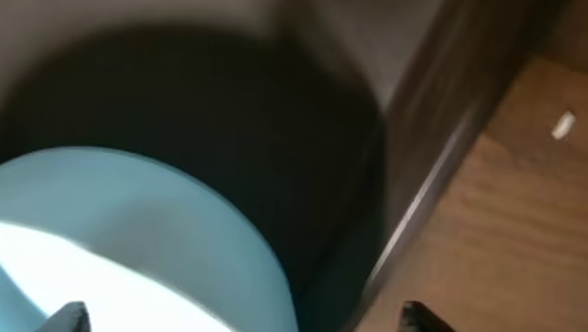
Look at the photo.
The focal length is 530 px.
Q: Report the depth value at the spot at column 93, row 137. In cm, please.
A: 13.0
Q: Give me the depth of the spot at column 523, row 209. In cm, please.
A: 13.0
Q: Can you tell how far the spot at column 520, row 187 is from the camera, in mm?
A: 127
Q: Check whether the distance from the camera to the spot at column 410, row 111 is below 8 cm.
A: no
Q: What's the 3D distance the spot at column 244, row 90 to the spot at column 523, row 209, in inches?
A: 2.8
